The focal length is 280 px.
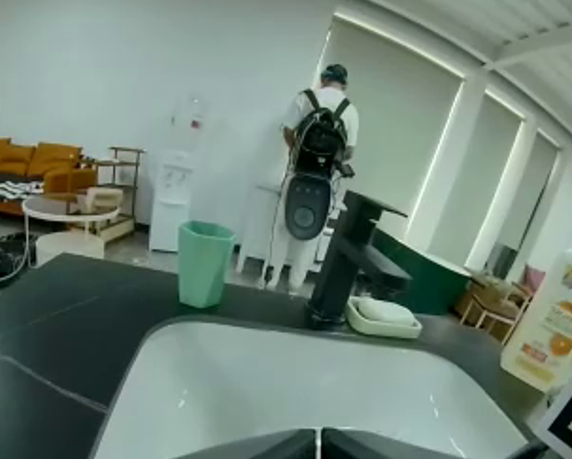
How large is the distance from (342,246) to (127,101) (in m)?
3.178

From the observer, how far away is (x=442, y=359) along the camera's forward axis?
0.346 metres

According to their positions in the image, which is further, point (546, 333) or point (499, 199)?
point (499, 199)

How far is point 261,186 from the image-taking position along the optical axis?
2.484 m

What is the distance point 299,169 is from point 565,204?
4.263 m

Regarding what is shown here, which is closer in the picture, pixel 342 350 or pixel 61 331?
pixel 61 331

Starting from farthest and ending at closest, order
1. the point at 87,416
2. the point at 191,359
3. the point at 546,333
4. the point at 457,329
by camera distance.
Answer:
the point at 457,329, the point at 546,333, the point at 191,359, the point at 87,416

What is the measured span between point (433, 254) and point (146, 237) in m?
3.428

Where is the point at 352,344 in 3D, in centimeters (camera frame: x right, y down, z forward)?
(8.6, 15.1, 34.6)

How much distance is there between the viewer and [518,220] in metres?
3.417

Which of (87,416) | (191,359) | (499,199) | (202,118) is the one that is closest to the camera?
(87,416)

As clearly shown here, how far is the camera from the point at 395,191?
3.246 m

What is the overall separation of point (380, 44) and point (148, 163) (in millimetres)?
2726

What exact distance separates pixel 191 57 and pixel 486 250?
13.645 feet

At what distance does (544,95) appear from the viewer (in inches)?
104.34

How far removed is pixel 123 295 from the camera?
0.332 meters

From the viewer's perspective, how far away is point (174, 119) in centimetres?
247.9

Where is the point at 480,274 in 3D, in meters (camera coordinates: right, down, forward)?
(2.266, 0.451, 2.853)

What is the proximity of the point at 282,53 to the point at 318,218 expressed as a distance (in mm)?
1810

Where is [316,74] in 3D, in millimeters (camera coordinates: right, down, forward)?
(275, -1583, 2821)

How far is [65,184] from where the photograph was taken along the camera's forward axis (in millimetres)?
2260

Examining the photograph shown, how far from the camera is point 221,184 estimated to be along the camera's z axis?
297.4 cm

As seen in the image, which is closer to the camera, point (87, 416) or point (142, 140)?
point (87, 416)
